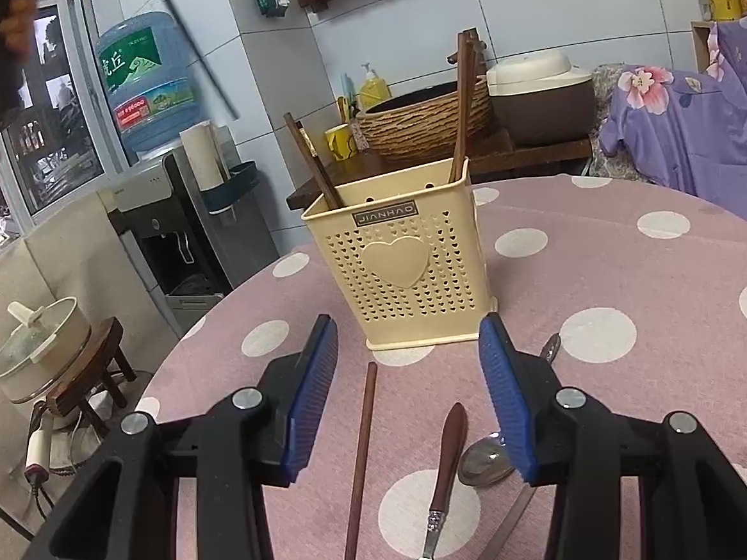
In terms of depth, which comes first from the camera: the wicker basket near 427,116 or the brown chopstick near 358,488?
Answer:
brown chopstick
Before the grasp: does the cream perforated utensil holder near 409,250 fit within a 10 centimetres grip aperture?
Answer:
No.
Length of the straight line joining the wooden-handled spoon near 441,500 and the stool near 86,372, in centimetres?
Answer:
61.1
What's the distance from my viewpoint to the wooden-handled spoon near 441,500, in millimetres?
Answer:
208
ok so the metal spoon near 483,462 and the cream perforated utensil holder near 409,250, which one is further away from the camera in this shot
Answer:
cream perforated utensil holder
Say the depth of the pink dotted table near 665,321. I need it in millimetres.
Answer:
282
